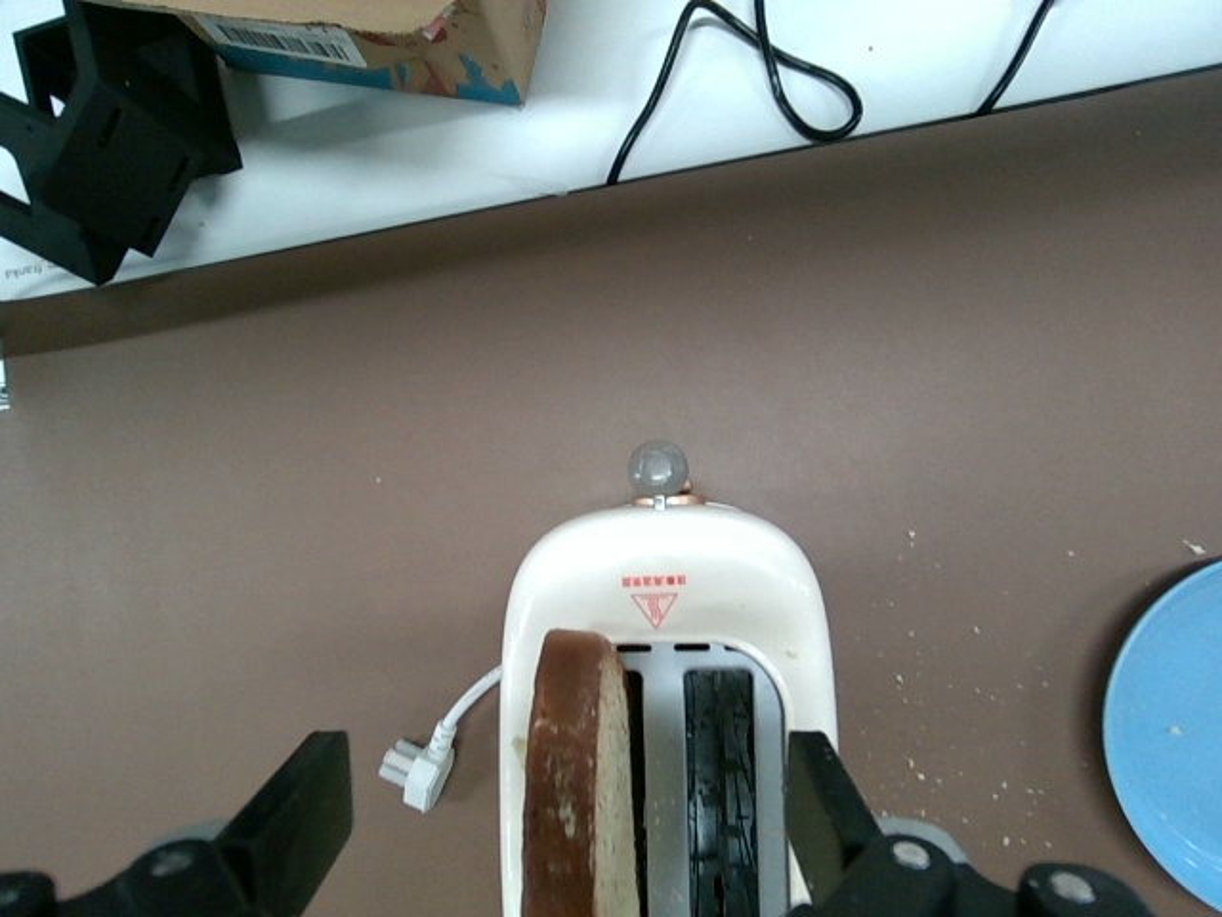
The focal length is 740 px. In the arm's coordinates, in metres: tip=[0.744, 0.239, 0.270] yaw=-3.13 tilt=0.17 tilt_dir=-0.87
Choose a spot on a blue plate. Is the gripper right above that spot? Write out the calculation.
Blue plate: pixel (1165, 688)
Spot straight below the gripper: (598, 694)
Error right in the image ≈ 0.279 m
Error up in the image ≈ -0.053 m
Image right, in the arm's axes = (cos(yaw), sin(yaw)) = (cos(-3.13), sin(-3.13)) = (-1.000, -0.012)
Image up, in the arm's axes = (-sin(yaw), cos(yaw)) = (0.012, -1.000)
Move = error right * image right + error up * image up = 0.279 * (-1.000, -0.012) + (-0.053) * (0.012, -1.000) = (-0.280, 0.050) m
Target = tip + move = (0.744, 0.239) + (-0.280, 0.050) = (0.464, 0.289) m
Length of the move = sqrt((-0.280)^2 + 0.050^2) = 0.284 m
Lined up (within 0.02 m)? 0.284 >= 0.02, so no
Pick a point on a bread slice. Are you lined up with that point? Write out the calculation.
Bread slice: pixel (579, 849)
Spot straight below the gripper: (598, 694)
Error right in the image ≈ -0.003 m
Error up in the image ≈ -0.033 m
Image right, in the arm's axes = (cos(yaw), sin(yaw)) = (cos(-3.13), sin(-3.13)) = (-1.000, -0.012)
Image up, in the arm's axes = (-sin(yaw), cos(yaw)) = (0.012, -1.000)
Move = error right * image right + error up * image up = -0.003 * (-1.000, -0.012) + (-0.033) * (0.012, -1.000) = (0.003, 0.033) m
Target = tip + move = (0.744, 0.239) + (0.003, 0.033) = (0.747, 0.272) m
Length of the move = sqrt(0.003^2 + 0.033^2) = 0.033 m
Lined up (within 0.02 m)? 0.033 >= 0.02, so no
